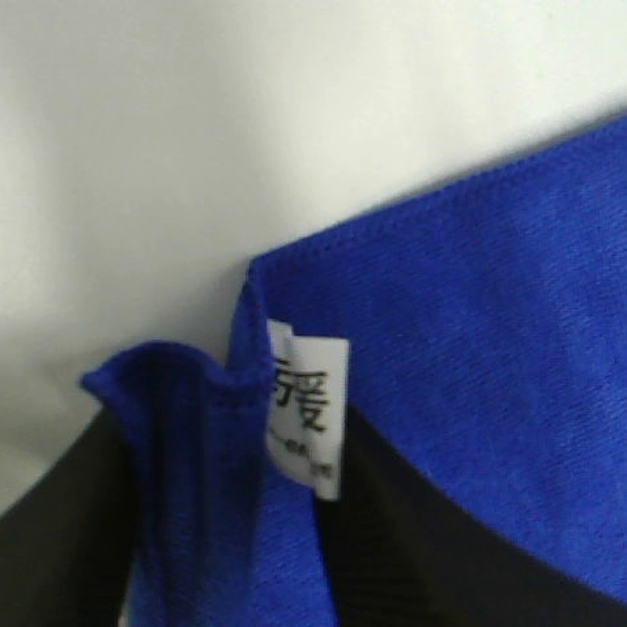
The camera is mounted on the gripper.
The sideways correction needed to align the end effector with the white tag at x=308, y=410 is 13 mm to the right.
